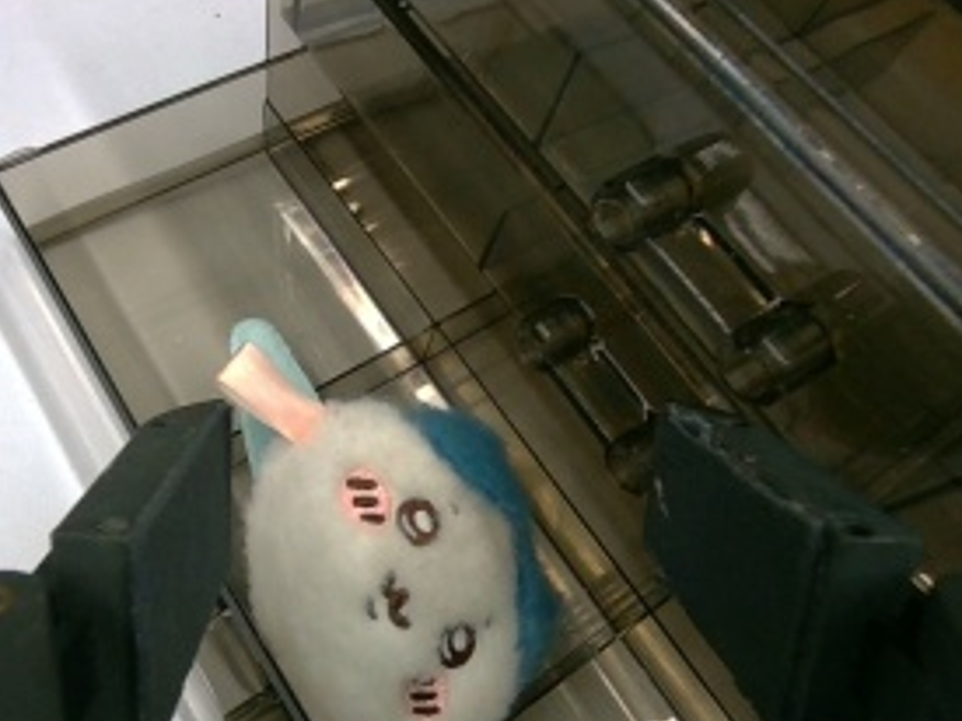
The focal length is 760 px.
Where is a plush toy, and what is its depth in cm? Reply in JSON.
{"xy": [407, 575], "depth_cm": 12.1}
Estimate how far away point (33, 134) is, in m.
0.197
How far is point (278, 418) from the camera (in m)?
0.130
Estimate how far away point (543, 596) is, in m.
0.135
